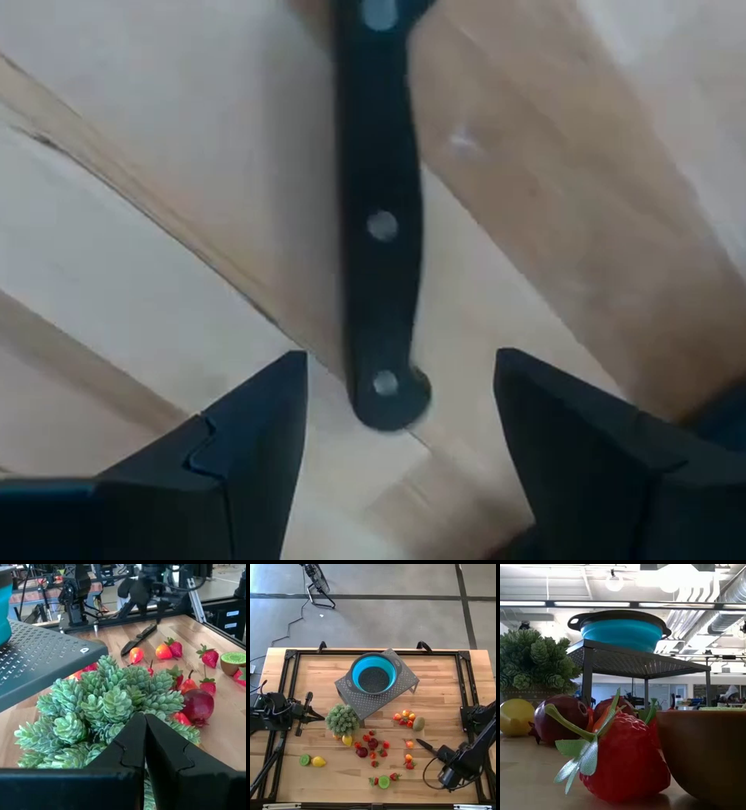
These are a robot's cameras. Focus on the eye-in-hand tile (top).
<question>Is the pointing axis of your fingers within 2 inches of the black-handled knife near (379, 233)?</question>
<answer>yep</answer>
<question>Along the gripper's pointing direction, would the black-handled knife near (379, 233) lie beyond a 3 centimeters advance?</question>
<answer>nope</answer>
